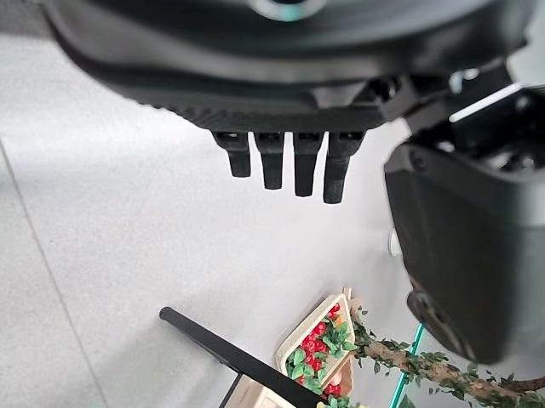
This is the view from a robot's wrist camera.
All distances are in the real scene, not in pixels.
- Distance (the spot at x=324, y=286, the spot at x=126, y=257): 89.0 centimetres
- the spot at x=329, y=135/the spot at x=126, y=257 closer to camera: The spot at x=329, y=135
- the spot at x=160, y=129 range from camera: 60.8 centimetres
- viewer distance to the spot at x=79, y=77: 48.3 centimetres
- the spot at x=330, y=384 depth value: 107.4 centimetres
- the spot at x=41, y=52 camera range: 43.6 centimetres
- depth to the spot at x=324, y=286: 123.5 centimetres
